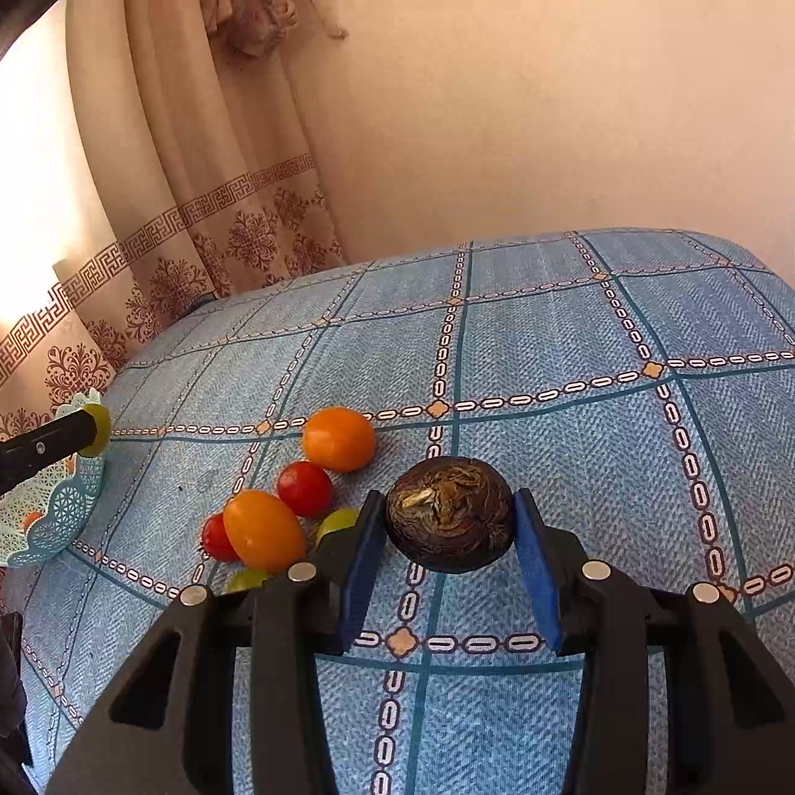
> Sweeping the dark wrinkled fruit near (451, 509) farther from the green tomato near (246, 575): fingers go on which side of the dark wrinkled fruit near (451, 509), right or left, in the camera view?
left
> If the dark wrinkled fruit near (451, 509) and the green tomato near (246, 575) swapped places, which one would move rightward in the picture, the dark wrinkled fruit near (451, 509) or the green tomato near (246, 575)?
the green tomato
